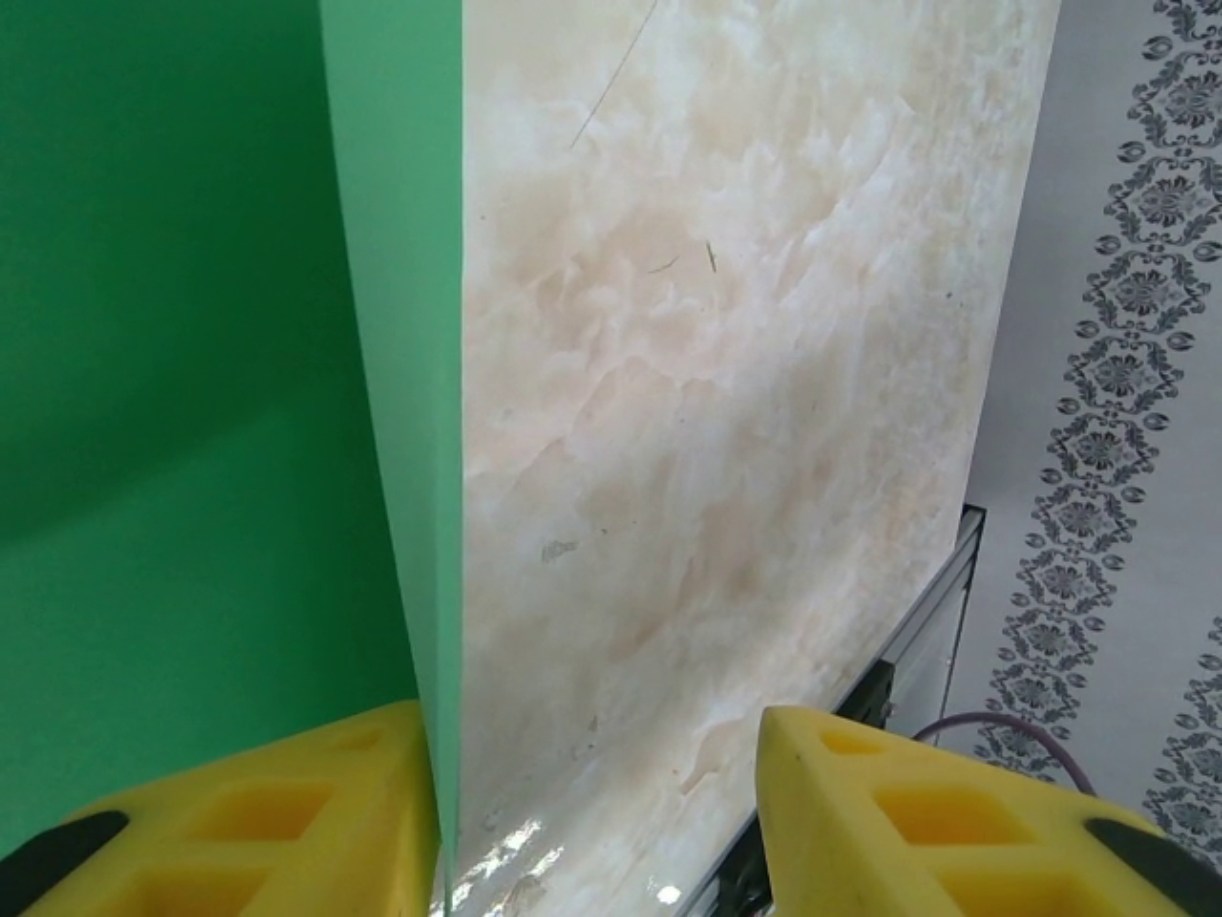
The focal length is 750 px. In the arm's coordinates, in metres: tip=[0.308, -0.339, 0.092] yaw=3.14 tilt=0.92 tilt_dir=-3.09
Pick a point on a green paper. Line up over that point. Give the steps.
Green paper: at (201, 606)
Spot straight below the gripper: (294, 561)
Gap right in the image ≈ -0.017 m
Gap up in the image ≈ -0.001 m
Image right, in the arm's axes = (cos(yaw), sin(yaw)) = (cos(3.14), sin(3.14)) = (-1.000, 0.002)
Image up, in the arm's axes = (-sin(yaw), cos(yaw)) = (-0.002, -1.000)
Move = gap right * image right + gap up * image up = -0.017 * (-1.000, 0.002) + (-0.001) * (-0.002, -1.000) = (0.017, 0.001) m
Target = tip + move = (0.308, -0.339) + (0.017, 0.001) = (0.325, -0.338) m
Distance to move = sqrt(0.017^2 + 0.001^2) = 0.017 m
Lined up before the move (within 0.02 m)? 0.017 < 0.02, so yes
